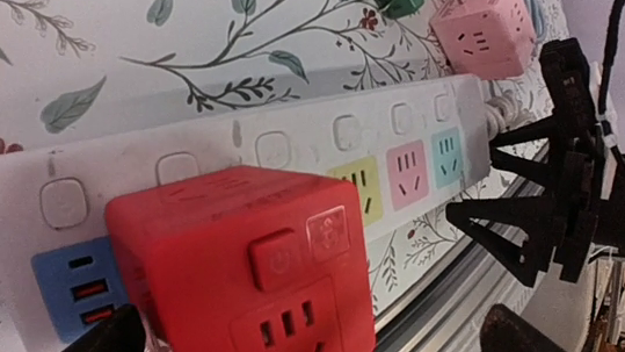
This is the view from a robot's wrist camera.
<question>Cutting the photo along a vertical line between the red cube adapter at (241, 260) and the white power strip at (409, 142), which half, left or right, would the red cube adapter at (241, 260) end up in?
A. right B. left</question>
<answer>B.</answer>
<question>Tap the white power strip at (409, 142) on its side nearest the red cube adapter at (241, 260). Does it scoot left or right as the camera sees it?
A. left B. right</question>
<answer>B.</answer>
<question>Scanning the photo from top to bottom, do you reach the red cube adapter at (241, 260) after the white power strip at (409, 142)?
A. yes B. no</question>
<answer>A.</answer>
